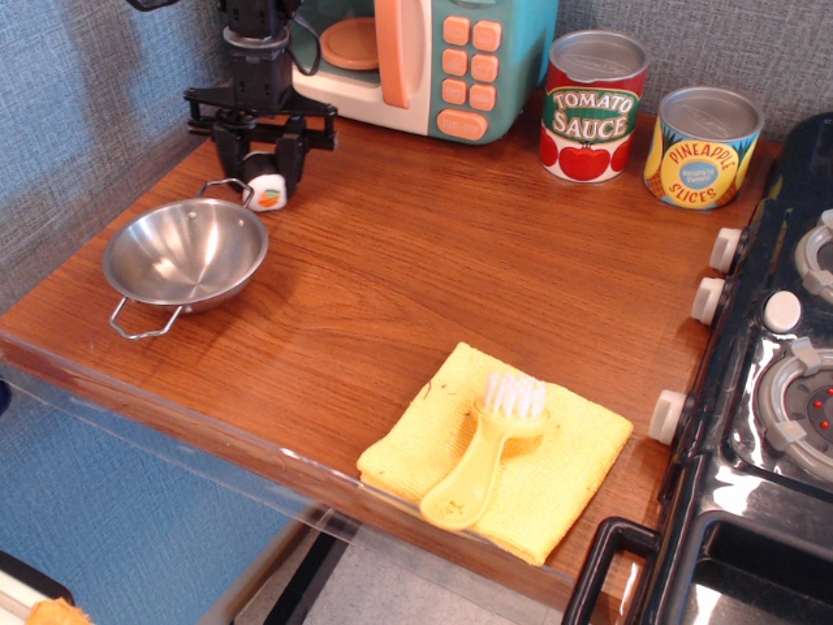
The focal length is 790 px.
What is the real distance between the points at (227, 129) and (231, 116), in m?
0.010
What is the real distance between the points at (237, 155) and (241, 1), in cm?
10.5
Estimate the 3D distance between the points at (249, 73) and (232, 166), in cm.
6.9
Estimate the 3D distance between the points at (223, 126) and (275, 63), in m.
0.059
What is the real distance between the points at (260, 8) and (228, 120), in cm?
8.4
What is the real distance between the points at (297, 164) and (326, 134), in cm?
2.8
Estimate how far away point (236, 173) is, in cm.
54.3
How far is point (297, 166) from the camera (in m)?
0.533
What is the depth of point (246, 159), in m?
0.560
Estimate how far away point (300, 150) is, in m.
0.526
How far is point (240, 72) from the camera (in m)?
0.497
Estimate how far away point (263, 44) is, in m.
0.477
